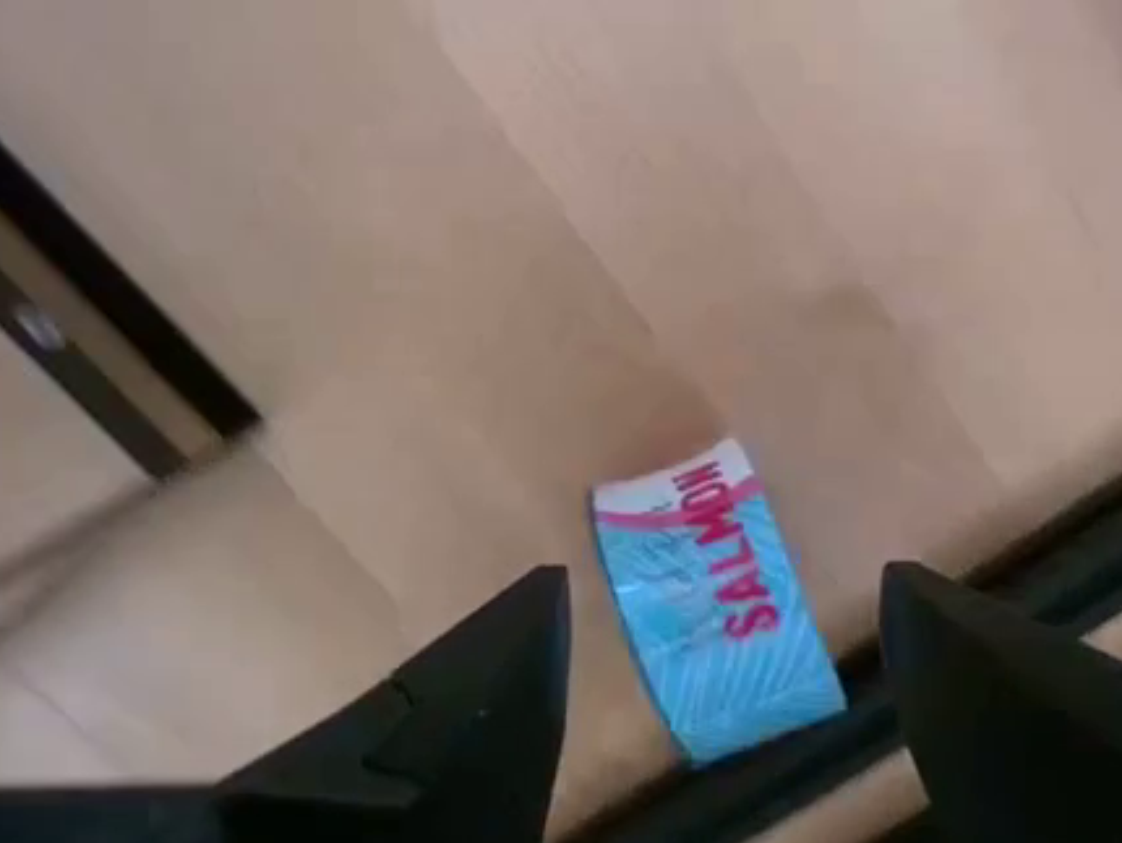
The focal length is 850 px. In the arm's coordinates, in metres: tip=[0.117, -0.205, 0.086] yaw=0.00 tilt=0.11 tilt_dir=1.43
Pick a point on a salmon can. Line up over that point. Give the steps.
Salmon can: at (713, 627)
Spot straight below the gripper: (687, 460)
Offset right in the image ≈ 0.004 m
Offset up in the image ≈ -0.028 m
Image right, in the arm's axes = (cos(yaw), sin(yaw)) = (cos(0.00), sin(0.00)) = (1.000, 0.000)
Image up, in the arm's axes = (-sin(yaw), cos(yaw)) = (0.000, 1.000)
Move = offset right * image right + offset up * image up = 0.004 * (1.000, 0.000) + (-0.028) * (0.000, 1.000) = (0.004, -0.028) m
Target = tip + move = (0.117, -0.205) + (0.004, -0.028) = (0.121, -0.233) m
Distance to move = sqrt(0.004^2 + (-0.028)^2) = 0.028 m
Lined up already (within 0.02 m)? 0.028 >= 0.02, so no
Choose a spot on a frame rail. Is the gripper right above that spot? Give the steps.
Frame rail: at (1120, 533)
Spot straight below the gripper: (687, 460)
Offset right in the image ≈ 0.103 m
Offset up in the image ≈ -0.020 m
Image right, in the arm's axes = (cos(yaw), sin(yaw)) = (cos(0.00), sin(0.00)) = (1.000, 0.000)
Image up, in the arm's axes = (-sin(yaw), cos(yaw)) = (0.000, 1.000)
Move = offset right * image right + offset up * image up = 0.103 * (1.000, 0.000) + (-0.020) * (0.000, 1.000) = (0.103, -0.020) m
Target = tip + move = (0.117, -0.205) + (0.103, -0.020) = (0.220, -0.225) m
Distance to move = sqrt(0.103^2 + (-0.020)^2) = 0.105 m
Lined up (within 0.02 m)? 0.105 >= 0.02, so no
